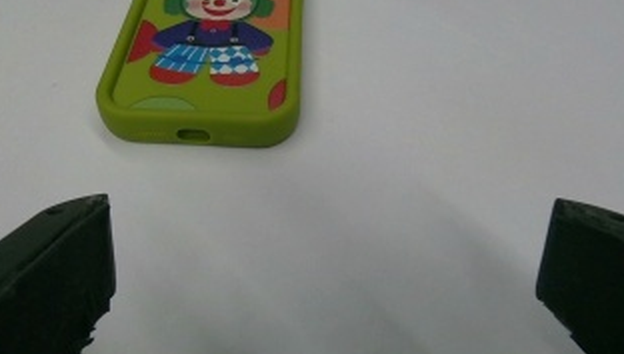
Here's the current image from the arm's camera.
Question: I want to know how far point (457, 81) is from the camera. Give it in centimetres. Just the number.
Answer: 18.6

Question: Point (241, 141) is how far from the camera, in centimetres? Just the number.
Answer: 15.6

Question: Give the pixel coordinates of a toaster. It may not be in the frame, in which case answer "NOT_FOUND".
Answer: NOT_FOUND

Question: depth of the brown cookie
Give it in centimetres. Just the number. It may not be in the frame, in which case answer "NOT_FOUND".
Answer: NOT_FOUND

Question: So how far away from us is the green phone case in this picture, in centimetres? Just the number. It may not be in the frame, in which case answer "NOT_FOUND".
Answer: 17.3

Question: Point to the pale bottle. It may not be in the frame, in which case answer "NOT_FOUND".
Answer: NOT_FOUND

